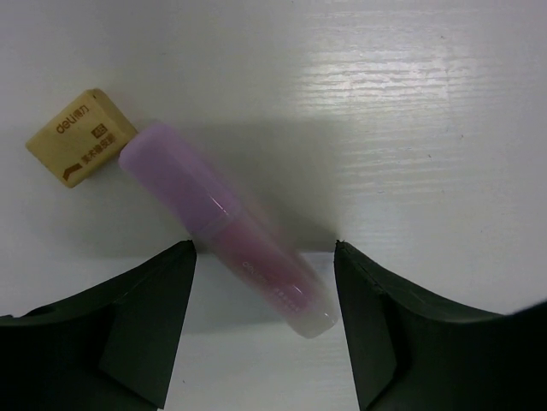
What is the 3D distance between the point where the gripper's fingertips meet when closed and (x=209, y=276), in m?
0.030

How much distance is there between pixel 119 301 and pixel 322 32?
0.357 feet

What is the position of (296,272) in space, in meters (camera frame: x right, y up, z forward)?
(0.008, -0.029, 0.146)

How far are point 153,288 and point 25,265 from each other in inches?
3.69

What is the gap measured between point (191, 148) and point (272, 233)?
0.049m

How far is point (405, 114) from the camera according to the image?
132 millimetres

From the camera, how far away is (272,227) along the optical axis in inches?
5.83

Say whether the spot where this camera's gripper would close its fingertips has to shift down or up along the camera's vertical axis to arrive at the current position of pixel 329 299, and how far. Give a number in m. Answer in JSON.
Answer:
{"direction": "down", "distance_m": 0.027}

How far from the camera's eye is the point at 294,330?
0.530 ft

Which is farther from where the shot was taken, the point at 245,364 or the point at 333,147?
the point at 245,364

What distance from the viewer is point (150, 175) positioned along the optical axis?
0.404 feet

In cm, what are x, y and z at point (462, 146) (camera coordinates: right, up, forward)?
(7.7, 2.4, 13.8)

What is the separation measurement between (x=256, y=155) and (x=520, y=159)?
11.2cm

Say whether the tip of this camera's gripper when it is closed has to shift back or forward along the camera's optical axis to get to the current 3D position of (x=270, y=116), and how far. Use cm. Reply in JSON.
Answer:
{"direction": "back", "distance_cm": 1.8}

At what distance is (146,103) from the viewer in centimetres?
12.7

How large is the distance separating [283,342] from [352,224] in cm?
7.4

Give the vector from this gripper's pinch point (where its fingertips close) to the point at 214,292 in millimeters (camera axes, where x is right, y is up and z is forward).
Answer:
(-23, -23, 12)

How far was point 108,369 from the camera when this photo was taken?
0.242 ft

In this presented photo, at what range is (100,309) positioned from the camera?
7.4 cm

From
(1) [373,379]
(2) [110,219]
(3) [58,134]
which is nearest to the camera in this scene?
(1) [373,379]

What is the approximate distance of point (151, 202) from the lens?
0.467 feet

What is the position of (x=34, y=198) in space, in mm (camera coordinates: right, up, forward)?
(-102, 3, 140)

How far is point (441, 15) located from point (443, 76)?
2.1 centimetres

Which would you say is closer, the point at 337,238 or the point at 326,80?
the point at 326,80

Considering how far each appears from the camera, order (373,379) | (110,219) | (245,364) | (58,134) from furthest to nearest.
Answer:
(245,364)
(110,219)
(58,134)
(373,379)

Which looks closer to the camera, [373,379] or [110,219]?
[373,379]

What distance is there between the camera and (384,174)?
0.464 feet
